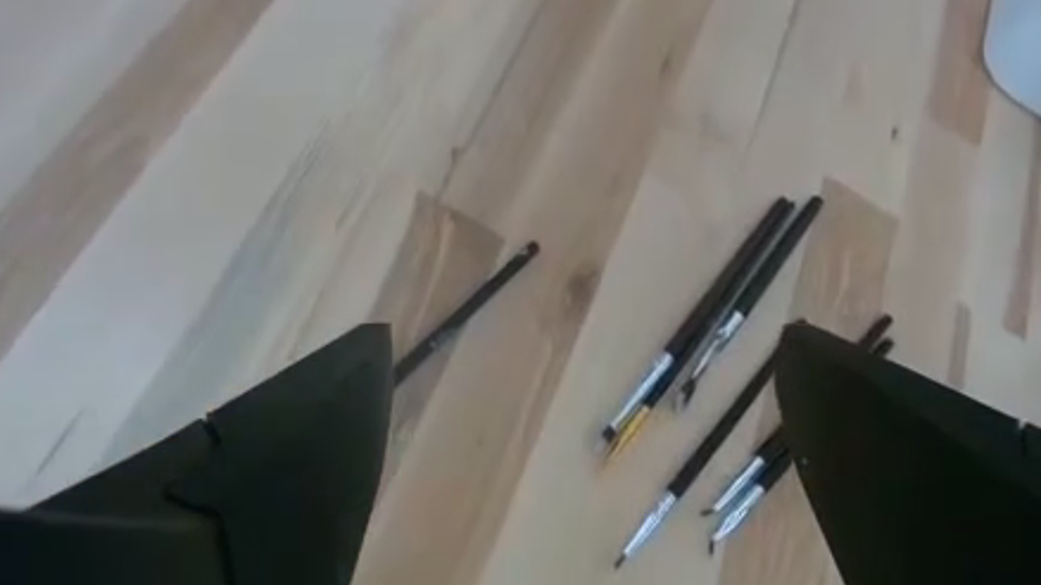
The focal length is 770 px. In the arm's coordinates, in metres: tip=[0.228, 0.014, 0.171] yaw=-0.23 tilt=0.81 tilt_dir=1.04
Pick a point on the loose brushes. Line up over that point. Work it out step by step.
Loose brushes: at (711, 441)
Spot straight below the gripper: (404, 483)
Offset right in the picture ≈ 0.124 m
Offset up in the picture ≈ 0.020 m
Picture right, in the arm's axes = (cos(yaw), sin(yaw)) = (cos(-0.23), sin(-0.23)) = (0.974, -0.228)
Picture up, in the arm's axes = (-sin(yaw), cos(yaw)) = (0.228, 0.974)
Move = offset right * picture right + offset up * picture up = 0.124 * (0.974, -0.228) + 0.020 * (0.228, 0.974) = (0.125, -0.009) m
Target = tip + move = (0.228, 0.014) + (0.125, -0.009) = (0.353, 0.005) m
Distance to move = sqrt(0.125^2 + (-0.009)^2) = 0.125 m
Lined up already (within 0.02 m)? 0.125 >= 0.02, so no
